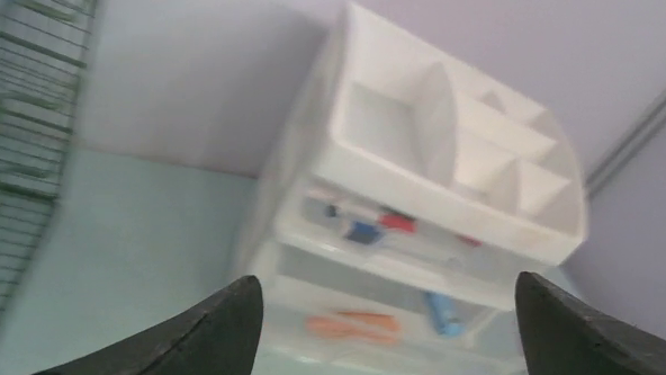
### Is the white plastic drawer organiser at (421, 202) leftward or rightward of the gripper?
Right.

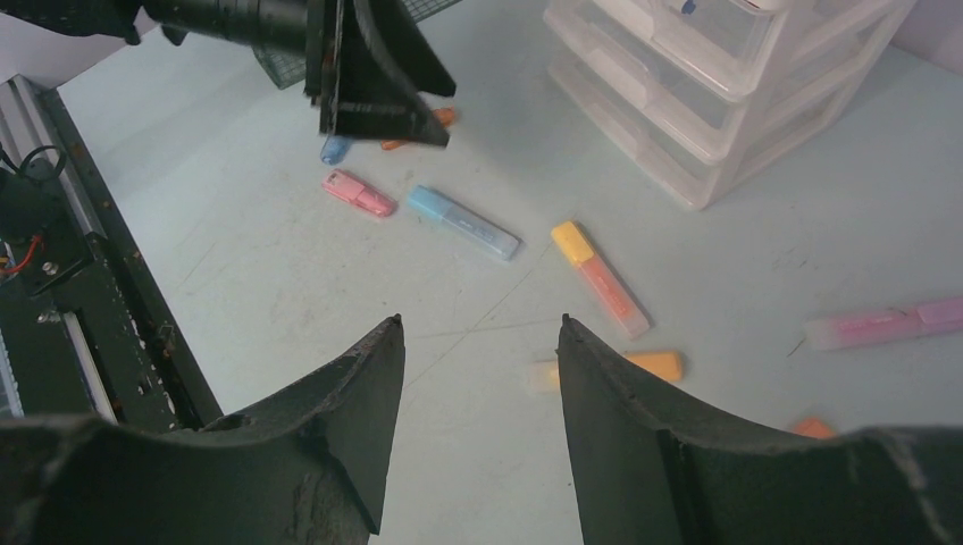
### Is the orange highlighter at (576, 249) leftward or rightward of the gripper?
Right.

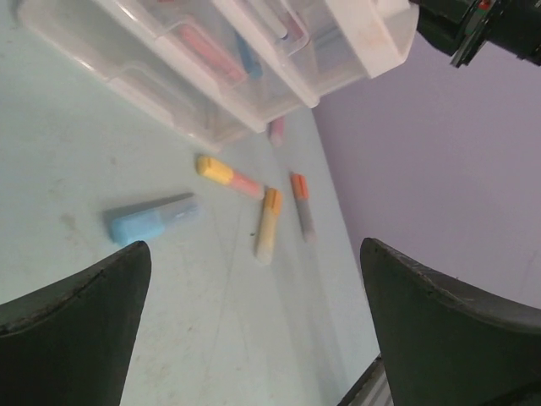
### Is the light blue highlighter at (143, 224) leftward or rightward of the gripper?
Left.

